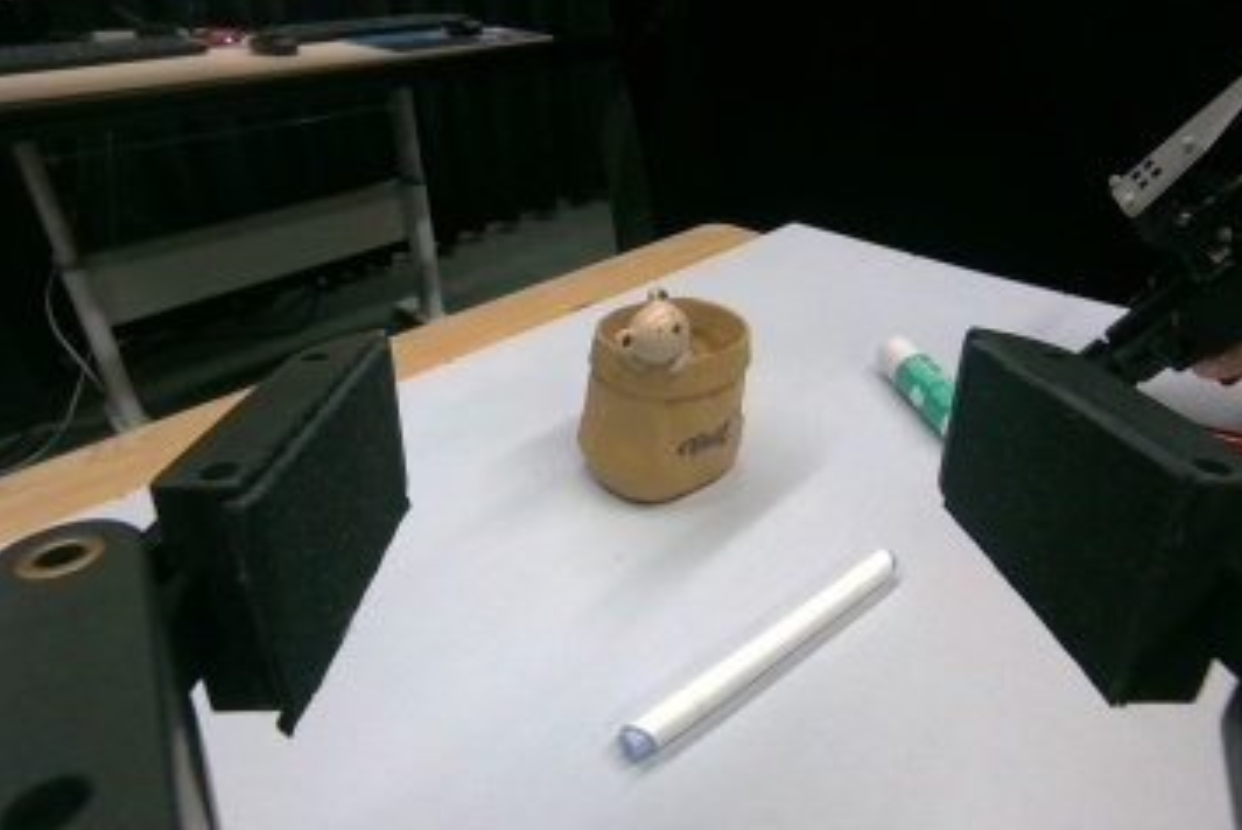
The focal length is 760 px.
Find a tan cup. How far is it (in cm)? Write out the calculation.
Position in the image: (662, 418)
Edges: (588, 394), (738, 403)
Apparent size = √((738 - 588)² + (403 - 394)²) = 150 px
Real size ≈ 7.2 cm
Depth = focal length × real size / apparent size = 760 × 7.2 / 150 = 36.5 cm
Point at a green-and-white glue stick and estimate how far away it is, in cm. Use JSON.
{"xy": [907, 365], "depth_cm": 44.9}
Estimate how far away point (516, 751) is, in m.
0.260
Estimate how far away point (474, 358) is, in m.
0.510
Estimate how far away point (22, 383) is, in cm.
150.9
